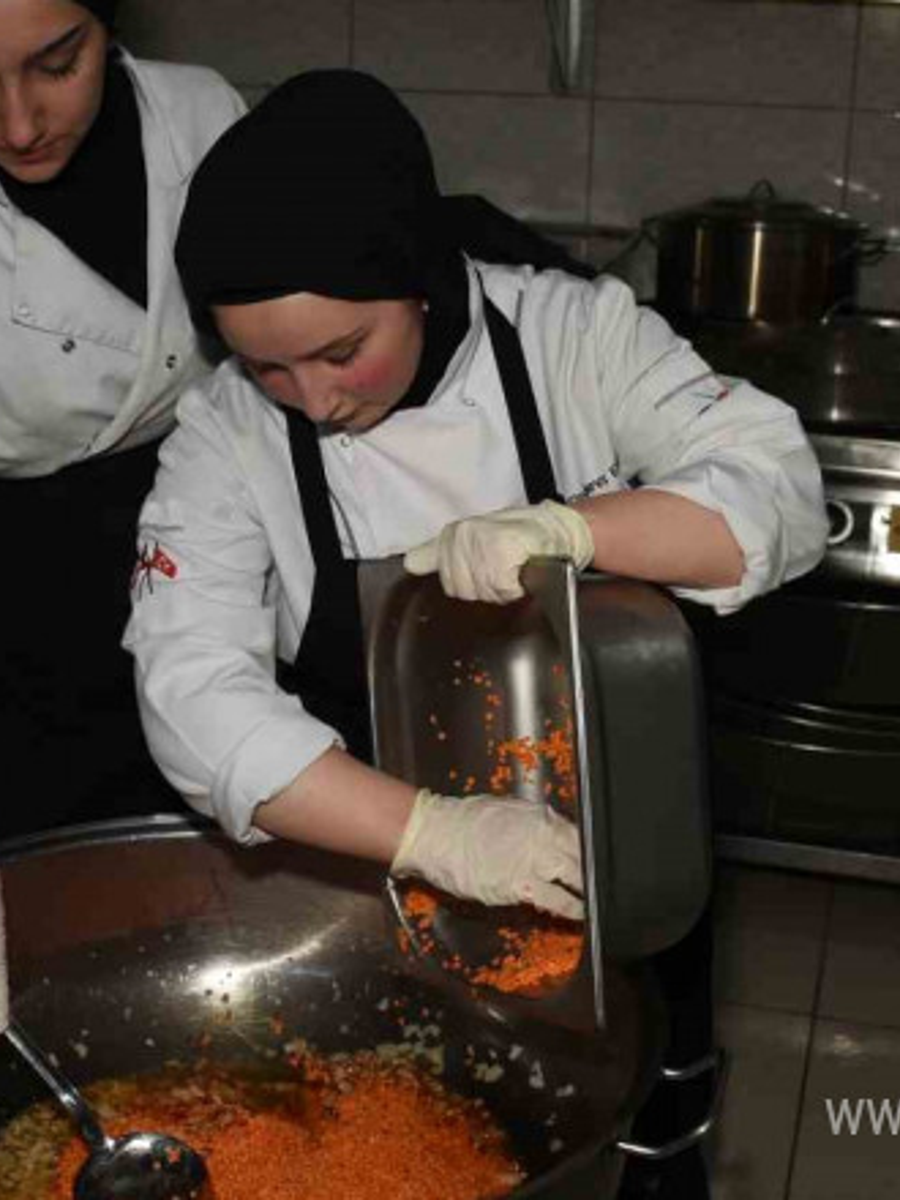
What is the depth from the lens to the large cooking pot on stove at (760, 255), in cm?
254.1
